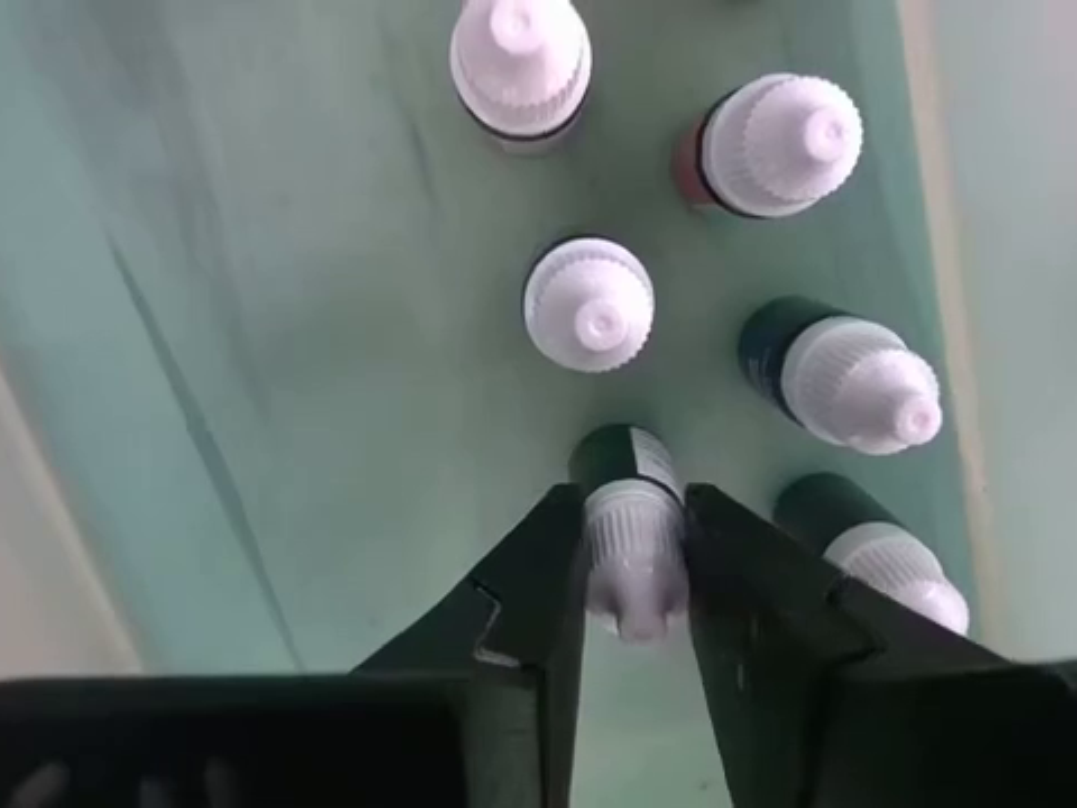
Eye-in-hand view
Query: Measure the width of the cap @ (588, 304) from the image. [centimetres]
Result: 1.7 cm
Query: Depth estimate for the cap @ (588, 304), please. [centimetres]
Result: 8.7 cm
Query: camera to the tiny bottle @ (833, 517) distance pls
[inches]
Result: 4.8 in
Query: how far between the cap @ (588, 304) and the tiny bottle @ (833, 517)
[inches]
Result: 2.5 in
